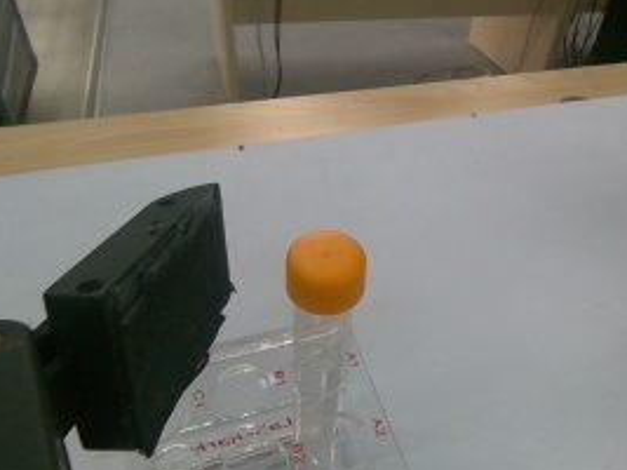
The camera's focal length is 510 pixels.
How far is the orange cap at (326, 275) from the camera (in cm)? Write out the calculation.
Real span ≈ 2.2 cm
Edge pixels: (326, 231), (326, 313)
Apparent span = 313 - 231 = 82 px
Distance = focal length · real span / apparent span = 510 · 2.2 / 82 = 13.7 cm
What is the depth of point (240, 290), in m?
0.27
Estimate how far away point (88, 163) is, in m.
0.38
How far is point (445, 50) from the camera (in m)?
2.32
